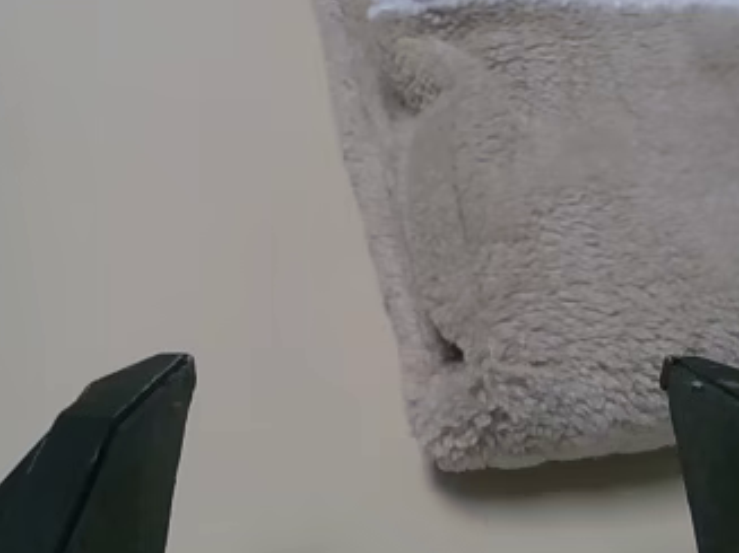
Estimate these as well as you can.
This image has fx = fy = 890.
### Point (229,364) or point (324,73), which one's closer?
point (229,364)

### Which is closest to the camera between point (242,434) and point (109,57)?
point (242,434)

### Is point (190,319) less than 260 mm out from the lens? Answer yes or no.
yes

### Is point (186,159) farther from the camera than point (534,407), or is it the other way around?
point (186,159)

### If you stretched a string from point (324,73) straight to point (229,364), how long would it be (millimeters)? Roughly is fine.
approx. 101 mm

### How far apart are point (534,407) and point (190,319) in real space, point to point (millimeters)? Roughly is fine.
approx. 82 mm

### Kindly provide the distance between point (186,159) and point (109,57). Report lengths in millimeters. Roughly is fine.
approx. 46 mm

